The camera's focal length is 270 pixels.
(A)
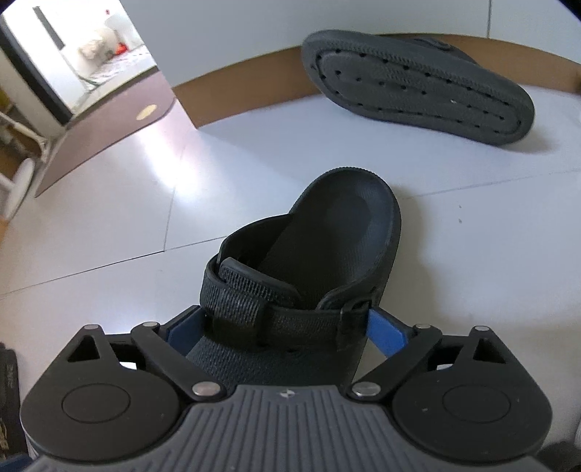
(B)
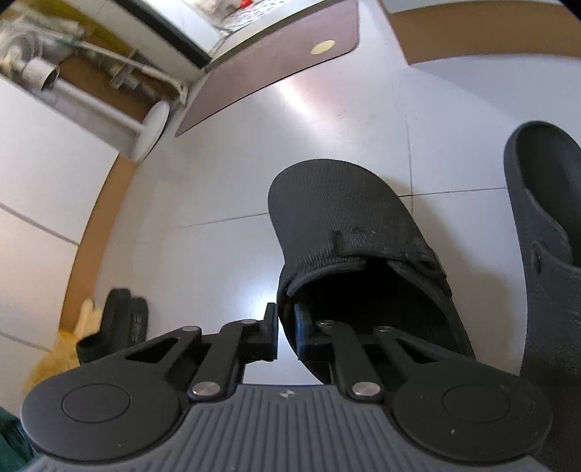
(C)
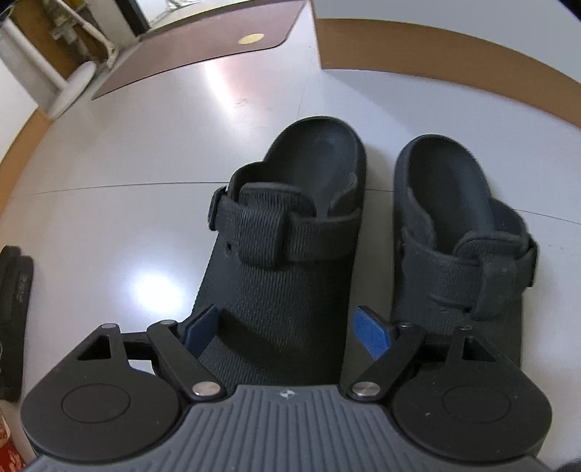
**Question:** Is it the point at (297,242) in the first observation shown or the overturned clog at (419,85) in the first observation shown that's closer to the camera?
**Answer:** The point at (297,242) in the first observation shown

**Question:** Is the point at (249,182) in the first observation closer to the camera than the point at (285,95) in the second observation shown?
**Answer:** Yes

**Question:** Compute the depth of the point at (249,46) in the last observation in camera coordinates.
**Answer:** 44.6 cm

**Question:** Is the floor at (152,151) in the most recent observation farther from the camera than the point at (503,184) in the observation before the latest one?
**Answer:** Yes

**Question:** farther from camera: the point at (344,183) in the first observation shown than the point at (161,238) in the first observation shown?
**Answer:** No

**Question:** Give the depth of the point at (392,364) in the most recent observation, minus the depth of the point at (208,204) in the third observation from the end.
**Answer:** -24.6 cm

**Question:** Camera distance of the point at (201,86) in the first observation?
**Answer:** 33.2 cm

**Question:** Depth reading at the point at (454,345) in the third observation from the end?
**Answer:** 7.5 cm

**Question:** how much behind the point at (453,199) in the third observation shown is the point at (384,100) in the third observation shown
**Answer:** 10.1 cm

